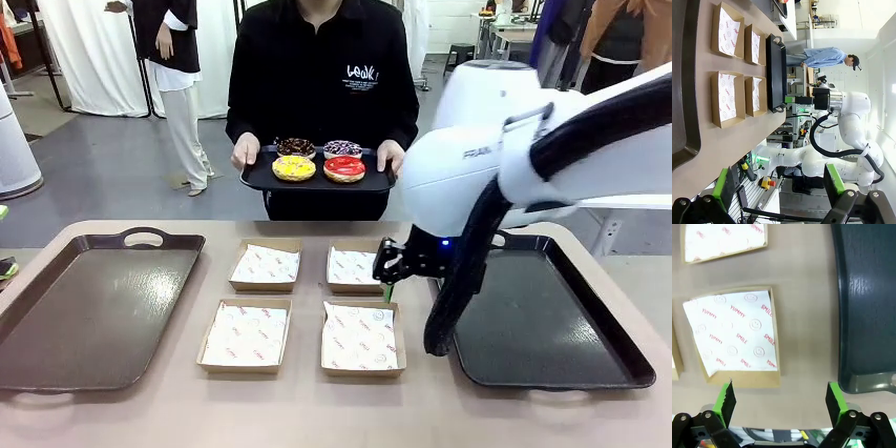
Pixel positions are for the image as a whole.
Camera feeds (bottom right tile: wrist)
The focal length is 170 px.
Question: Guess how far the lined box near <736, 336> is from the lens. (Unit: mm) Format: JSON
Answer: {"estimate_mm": 262}

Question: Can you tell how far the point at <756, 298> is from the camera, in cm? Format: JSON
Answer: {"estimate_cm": 23.1}

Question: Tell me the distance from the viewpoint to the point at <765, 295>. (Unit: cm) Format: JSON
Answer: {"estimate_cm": 22.7}

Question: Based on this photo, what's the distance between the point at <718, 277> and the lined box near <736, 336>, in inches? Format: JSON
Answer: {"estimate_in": 3.9}

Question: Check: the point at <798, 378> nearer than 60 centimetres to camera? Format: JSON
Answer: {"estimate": true}

